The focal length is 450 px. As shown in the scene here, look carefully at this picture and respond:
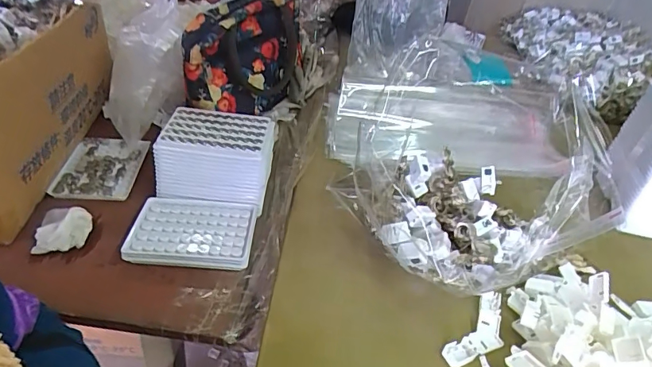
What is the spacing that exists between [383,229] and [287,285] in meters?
0.111

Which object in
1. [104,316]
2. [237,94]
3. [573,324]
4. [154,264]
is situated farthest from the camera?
[237,94]

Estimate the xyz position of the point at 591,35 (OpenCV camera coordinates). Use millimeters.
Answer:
(524, -293, 892)

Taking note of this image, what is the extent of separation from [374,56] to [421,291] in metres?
0.522

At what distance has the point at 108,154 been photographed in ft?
2.007

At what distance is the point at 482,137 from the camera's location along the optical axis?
65.9cm

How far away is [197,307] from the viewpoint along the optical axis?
443mm

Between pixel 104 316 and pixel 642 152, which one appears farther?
pixel 642 152

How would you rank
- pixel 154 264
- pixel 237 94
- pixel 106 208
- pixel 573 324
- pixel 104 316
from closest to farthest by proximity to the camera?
1. pixel 573 324
2. pixel 104 316
3. pixel 154 264
4. pixel 106 208
5. pixel 237 94

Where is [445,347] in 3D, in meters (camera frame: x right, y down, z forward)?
(0.102, 0.139, 0.384)

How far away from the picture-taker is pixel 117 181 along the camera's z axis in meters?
0.573

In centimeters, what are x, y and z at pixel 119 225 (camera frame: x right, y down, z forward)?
(-23.4, 4.8, 51.2)

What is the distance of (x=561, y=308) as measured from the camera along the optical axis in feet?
1.307

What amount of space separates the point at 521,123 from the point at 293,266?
45.6cm

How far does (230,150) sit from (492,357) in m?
0.341

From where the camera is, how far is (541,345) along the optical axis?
1.245 feet

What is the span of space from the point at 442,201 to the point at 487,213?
49 millimetres

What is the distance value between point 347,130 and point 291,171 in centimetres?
11.2

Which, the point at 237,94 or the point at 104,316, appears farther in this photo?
the point at 237,94

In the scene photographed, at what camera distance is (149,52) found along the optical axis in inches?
23.12

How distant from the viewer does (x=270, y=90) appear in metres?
0.679

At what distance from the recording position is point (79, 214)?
48.6 cm
